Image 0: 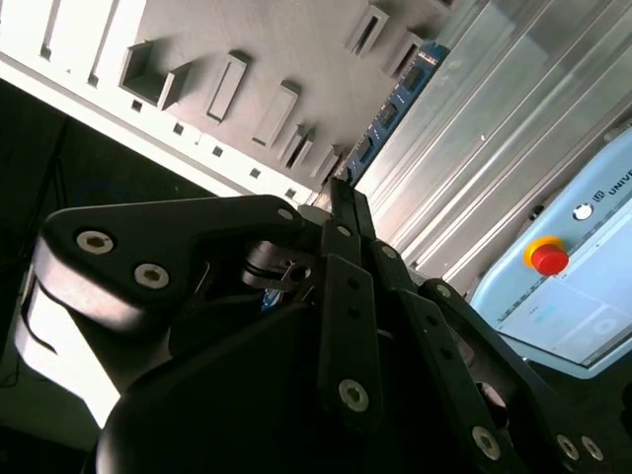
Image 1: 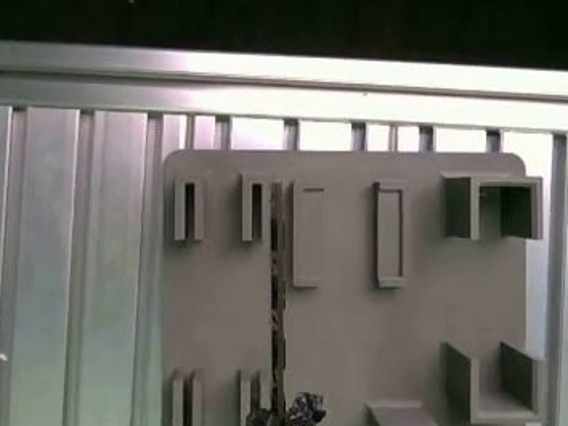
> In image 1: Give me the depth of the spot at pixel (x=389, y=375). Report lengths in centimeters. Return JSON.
{"result_cm": 37.1}
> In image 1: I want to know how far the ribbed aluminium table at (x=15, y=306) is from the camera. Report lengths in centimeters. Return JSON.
{"result_cm": 35.9}
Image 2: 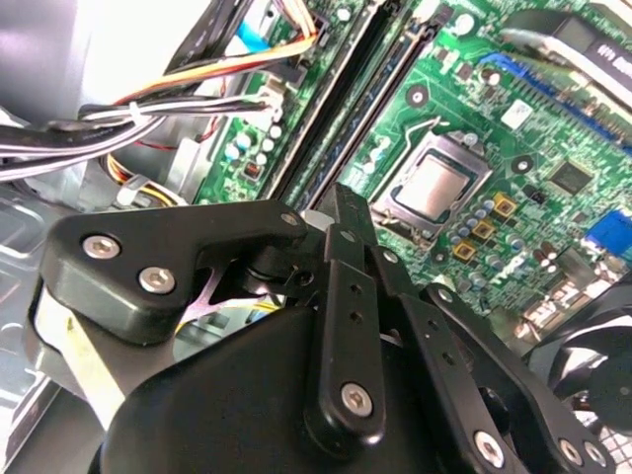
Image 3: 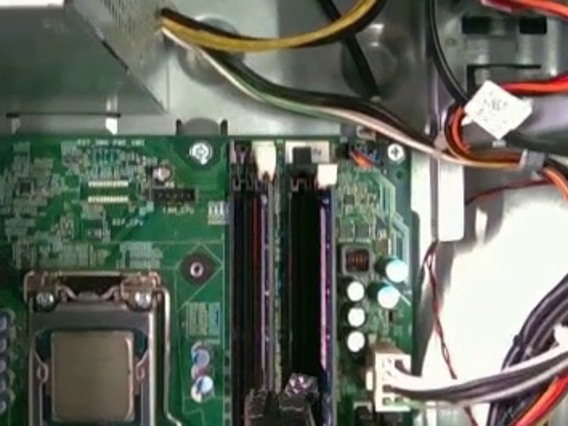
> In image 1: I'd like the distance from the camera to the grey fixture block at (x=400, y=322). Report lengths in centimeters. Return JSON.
{"result_cm": 37.0}
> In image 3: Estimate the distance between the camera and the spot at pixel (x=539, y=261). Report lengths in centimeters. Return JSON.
{"result_cm": 26.4}
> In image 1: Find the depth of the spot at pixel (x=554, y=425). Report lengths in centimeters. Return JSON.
{"result_cm": 38.8}
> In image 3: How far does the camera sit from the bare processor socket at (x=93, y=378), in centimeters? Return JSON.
{"result_cm": 22.8}
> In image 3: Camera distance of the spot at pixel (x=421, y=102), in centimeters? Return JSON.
{"result_cm": 25.2}
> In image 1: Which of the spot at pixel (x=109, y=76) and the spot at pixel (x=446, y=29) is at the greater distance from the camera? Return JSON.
{"result": "spot at pixel (x=446, y=29)"}
